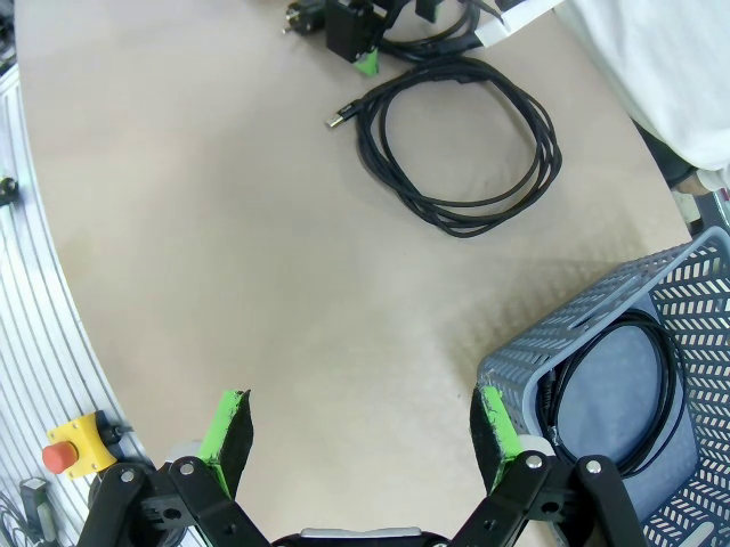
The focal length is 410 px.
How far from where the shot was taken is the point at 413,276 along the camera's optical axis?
1.129ft

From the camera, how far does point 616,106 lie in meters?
0.362

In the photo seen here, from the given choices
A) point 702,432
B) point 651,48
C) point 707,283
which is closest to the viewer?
point 707,283

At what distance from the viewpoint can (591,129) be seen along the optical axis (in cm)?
35.9

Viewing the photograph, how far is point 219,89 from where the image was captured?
1.139 ft

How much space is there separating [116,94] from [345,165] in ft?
0.851

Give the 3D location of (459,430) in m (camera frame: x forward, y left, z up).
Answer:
(0.339, -0.081, -0.129)

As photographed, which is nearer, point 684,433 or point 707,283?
point 707,283

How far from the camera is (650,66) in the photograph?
30.4 centimetres

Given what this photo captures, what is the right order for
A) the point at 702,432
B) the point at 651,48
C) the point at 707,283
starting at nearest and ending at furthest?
1. the point at 707,283
2. the point at 651,48
3. the point at 702,432

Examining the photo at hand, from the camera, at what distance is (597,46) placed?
34.1 centimetres

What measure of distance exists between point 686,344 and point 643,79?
272mm

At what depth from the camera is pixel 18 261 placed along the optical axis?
1.531 feet

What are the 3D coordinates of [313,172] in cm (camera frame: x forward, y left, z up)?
(34.6, 4.5, 9.5)

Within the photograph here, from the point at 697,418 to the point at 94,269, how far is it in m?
0.643

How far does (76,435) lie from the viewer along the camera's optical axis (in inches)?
16.01

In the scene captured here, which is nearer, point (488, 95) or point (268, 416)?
point (268, 416)

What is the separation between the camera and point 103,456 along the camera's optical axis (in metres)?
0.420

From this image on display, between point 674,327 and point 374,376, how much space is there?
0.302 m

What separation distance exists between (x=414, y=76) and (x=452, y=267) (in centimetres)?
17.4

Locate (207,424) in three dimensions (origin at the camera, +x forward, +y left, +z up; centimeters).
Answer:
(33.0, 13.9, -12.5)

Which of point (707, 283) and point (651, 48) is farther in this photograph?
point (651, 48)

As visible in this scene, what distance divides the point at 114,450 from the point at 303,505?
305 mm
